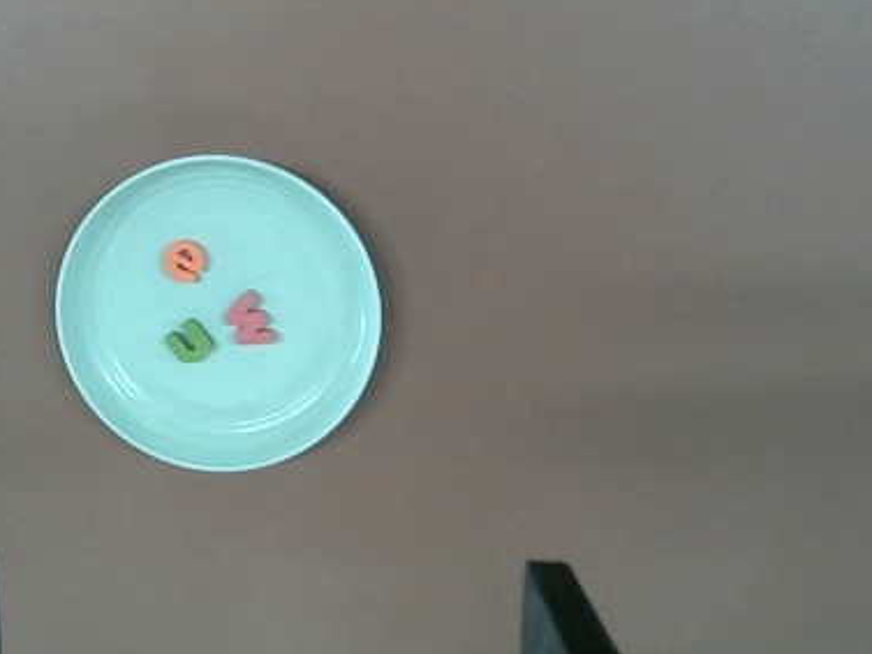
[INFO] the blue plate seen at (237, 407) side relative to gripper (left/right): Left.
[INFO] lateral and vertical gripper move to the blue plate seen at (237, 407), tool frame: 4cm to the left, 9cm down.
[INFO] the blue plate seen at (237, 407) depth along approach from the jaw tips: 41cm.
